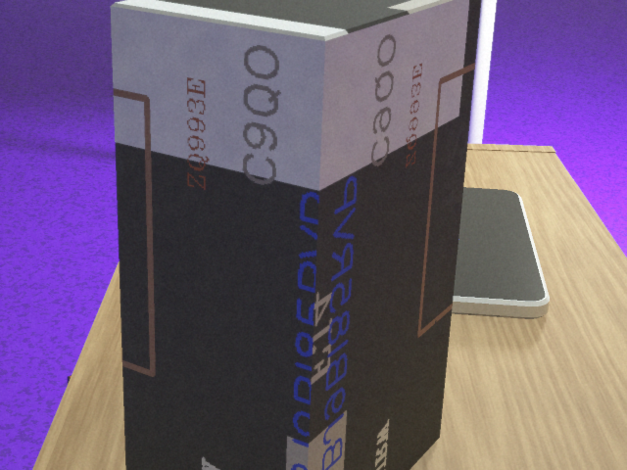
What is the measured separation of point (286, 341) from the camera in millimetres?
266

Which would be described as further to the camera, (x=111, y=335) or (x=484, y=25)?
(x=484, y=25)

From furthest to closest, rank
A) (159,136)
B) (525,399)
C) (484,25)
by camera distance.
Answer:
(484,25) → (525,399) → (159,136)

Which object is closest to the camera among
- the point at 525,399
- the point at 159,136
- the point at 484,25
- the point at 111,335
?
the point at 159,136

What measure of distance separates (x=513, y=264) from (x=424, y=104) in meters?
0.205

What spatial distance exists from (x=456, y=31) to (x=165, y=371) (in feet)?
0.399

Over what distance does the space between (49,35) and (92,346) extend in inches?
94.63

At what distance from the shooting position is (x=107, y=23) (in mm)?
2843

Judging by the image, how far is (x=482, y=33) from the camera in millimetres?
1671

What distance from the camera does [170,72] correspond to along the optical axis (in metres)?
0.259

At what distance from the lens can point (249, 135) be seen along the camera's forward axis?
253mm

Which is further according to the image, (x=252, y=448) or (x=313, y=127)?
(x=252, y=448)

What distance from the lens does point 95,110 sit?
2082 mm

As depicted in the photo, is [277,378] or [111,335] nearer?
[277,378]

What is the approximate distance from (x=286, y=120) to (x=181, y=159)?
3.4 cm

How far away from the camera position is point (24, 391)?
111.0cm

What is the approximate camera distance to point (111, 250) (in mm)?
1456

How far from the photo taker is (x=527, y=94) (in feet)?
7.610

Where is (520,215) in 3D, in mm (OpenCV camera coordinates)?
(103, -9, 535)

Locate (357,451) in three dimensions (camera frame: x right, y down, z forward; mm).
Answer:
(12, 61, 302)

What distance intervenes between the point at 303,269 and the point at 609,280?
26.7 cm

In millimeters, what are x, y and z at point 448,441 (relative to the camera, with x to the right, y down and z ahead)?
(45, 69, 360)
